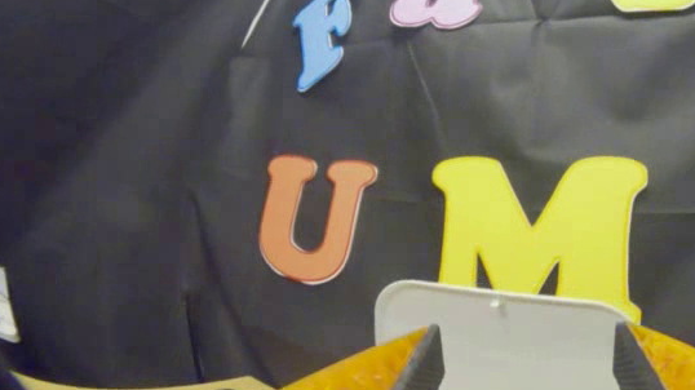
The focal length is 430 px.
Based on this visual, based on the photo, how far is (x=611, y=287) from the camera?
46.9 centimetres

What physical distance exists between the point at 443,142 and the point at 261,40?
0.758 m

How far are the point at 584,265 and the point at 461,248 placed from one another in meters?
0.197

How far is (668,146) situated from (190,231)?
1.100 m

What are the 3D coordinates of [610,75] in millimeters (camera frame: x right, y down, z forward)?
(391, -209, 503)

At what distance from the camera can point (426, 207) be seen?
68.5 centimetres

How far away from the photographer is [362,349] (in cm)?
73.5

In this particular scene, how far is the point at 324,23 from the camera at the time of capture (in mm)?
985

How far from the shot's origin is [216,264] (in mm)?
1014

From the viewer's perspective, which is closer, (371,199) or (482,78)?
(482,78)

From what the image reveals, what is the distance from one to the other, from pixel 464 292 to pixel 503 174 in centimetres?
37.8

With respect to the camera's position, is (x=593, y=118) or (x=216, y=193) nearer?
(x=593, y=118)

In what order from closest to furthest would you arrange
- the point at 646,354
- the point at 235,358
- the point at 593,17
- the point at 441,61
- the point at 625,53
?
1. the point at 646,354
2. the point at 625,53
3. the point at 593,17
4. the point at 441,61
5. the point at 235,358

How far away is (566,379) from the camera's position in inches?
9.09

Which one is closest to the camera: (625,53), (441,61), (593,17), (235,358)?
(625,53)

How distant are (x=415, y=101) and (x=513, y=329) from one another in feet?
1.888

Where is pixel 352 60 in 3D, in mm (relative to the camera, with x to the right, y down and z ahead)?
(-6, -335, 885)

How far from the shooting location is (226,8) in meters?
1.128

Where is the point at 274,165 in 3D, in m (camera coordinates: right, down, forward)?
(-0.178, -0.070, 0.966)

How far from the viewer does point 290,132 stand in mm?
959

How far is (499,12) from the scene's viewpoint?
2.188 feet

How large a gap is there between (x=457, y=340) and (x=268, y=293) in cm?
69.2

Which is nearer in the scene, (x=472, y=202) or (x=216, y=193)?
(x=472, y=202)
